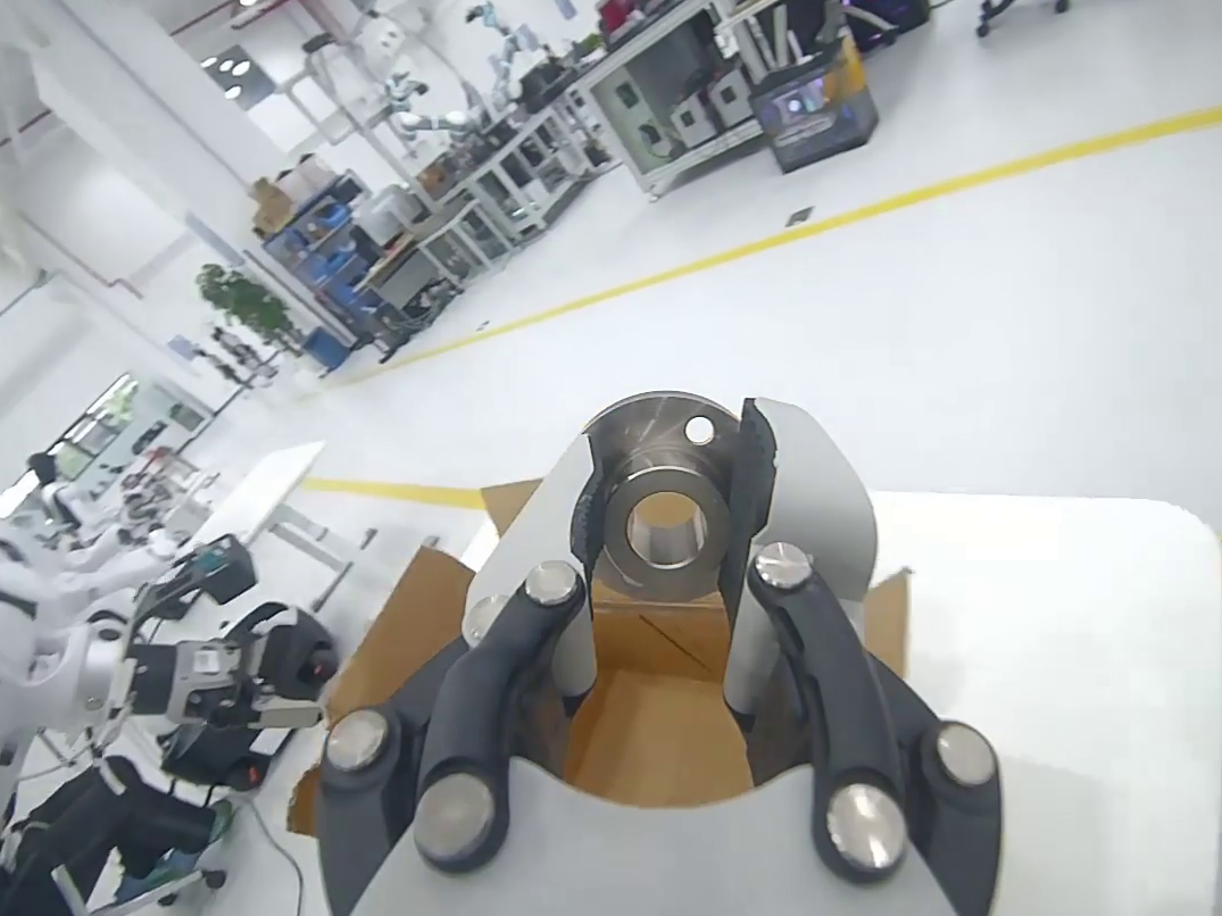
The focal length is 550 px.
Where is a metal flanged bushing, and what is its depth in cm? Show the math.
Position in the image: (665, 450)
Endpoints: (662, 393), (662, 600)
Size in pixels = 600 - 393 = 207 px
Actual size ≈ 4.8 cm
Distance from the camera = focal length * actual size / size in pixels = 550 * 4.8 / 207 = 12.8 cm
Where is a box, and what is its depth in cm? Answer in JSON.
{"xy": [655, 733], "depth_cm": 53.4}
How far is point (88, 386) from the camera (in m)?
4.985
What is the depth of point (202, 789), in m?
1.966
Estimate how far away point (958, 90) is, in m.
2.400
